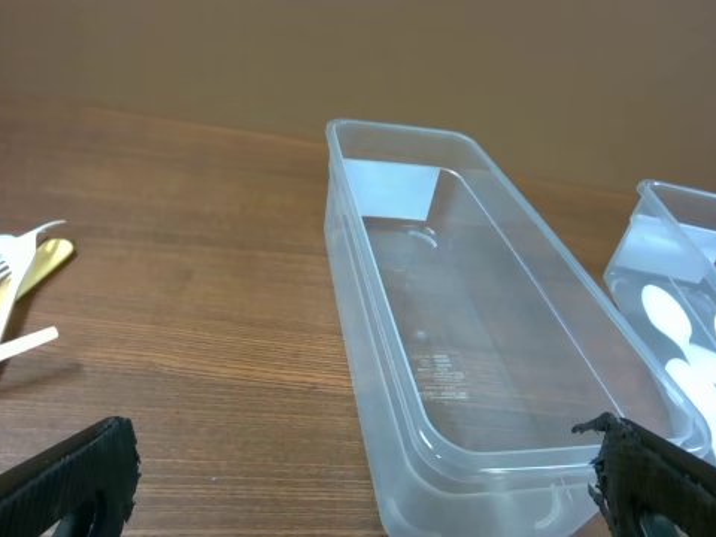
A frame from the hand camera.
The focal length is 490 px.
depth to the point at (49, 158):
18.3 inches
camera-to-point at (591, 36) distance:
20.7 inches
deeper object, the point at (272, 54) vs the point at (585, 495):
The point at (272, 54)
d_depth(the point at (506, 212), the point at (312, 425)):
3.2 inches
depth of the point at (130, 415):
10.5 inches
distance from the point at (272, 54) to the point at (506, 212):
13.4 inches
